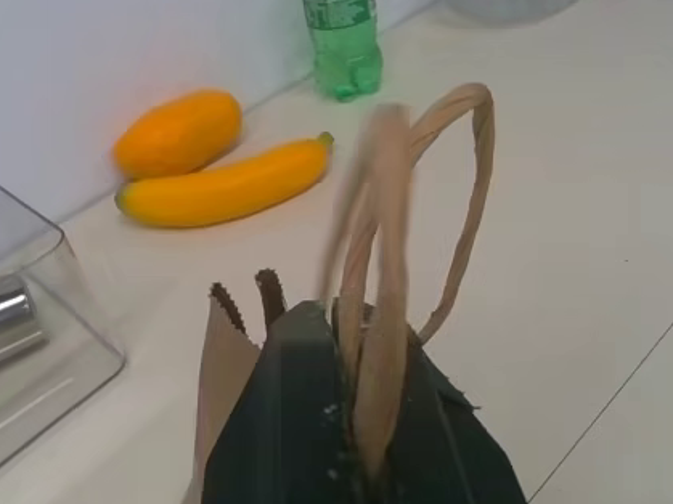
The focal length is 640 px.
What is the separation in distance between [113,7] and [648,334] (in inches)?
16.31

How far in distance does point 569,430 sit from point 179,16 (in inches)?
16.43

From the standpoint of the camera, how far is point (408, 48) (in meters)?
0.649

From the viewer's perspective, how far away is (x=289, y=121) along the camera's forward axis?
1.862 ft

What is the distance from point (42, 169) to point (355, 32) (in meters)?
0.277

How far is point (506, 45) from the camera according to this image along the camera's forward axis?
24.16 inches

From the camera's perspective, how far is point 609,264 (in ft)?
1.192

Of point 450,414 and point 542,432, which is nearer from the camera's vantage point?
point 450,414

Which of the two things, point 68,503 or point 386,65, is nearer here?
point 68,503

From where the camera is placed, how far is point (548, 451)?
28.0cm

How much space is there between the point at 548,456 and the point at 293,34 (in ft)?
1.491

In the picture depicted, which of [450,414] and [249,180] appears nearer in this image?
[450,414]

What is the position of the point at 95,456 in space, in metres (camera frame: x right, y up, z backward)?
(-0.122, -0.105, -0.311)

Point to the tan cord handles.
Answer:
(386,296)

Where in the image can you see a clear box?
(10, 236)

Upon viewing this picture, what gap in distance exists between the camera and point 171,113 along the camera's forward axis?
0.494m

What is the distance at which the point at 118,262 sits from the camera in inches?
17.17

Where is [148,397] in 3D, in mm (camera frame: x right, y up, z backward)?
(-102, -79, -336)

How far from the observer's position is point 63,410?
13.11 inches
